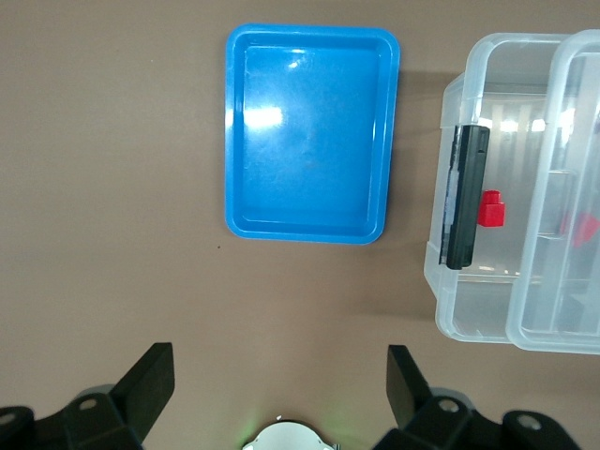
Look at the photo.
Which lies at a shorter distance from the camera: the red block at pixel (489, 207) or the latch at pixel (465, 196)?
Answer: the latch
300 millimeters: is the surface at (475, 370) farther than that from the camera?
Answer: yes
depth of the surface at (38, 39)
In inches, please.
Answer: 22.7 inches
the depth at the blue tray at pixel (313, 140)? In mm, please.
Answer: 598 millimeters
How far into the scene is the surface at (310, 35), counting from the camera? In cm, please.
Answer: 53.9 centimeters
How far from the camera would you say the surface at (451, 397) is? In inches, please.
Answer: 4.3 inches
